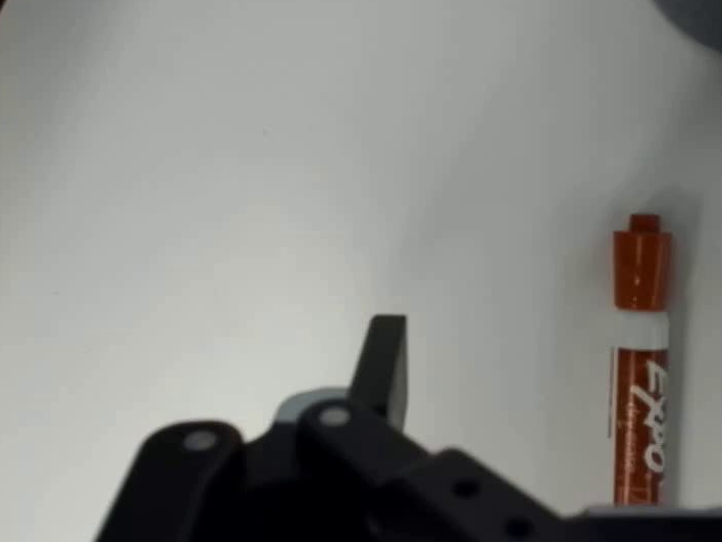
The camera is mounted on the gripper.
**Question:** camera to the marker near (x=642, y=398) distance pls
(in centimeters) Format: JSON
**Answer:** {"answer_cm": 22.2}

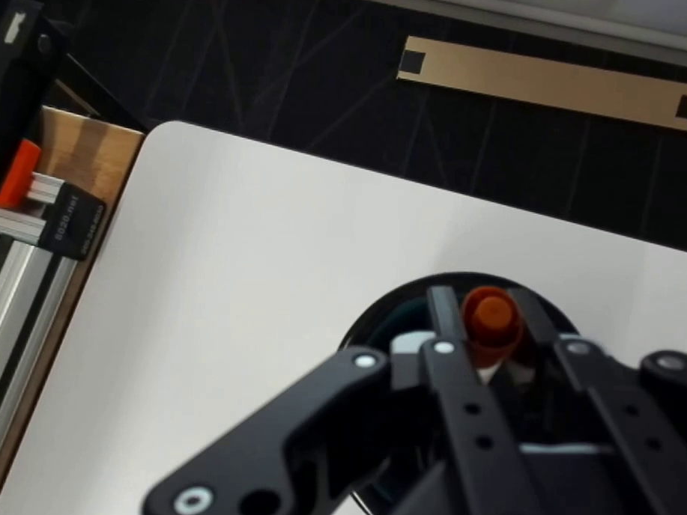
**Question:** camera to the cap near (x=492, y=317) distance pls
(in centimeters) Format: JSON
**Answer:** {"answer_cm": 15.3}

